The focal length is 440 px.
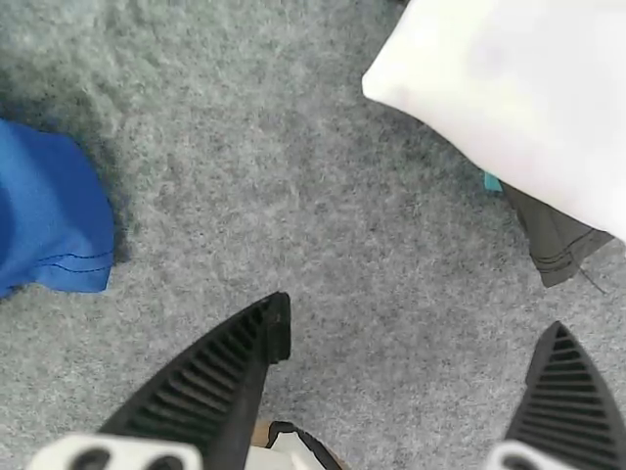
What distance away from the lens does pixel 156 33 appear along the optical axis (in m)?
0.176

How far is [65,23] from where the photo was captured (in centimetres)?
17.4

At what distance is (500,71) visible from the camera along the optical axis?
4.71 inches

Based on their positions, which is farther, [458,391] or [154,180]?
[458,391]

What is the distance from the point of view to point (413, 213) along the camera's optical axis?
20.1cm

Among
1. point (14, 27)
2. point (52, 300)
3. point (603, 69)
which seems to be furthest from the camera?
point (52, 300)

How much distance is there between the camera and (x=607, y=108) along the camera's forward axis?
4.77 inches

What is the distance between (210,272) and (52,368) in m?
0.099

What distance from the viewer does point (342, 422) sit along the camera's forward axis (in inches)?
9.27

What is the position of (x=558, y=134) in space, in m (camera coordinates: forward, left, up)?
(0.124, -0.066, 0.028)

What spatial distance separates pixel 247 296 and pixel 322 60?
112 millimetres

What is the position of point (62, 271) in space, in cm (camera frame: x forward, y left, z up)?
(17.8, 10.5, -1.5)

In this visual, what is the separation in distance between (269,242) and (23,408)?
16.1 cm

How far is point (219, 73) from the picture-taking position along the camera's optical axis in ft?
0.594

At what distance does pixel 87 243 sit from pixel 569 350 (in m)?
0.171

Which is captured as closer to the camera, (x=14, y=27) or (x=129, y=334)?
(x=14, y=27)

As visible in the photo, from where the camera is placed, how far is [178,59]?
0.179m
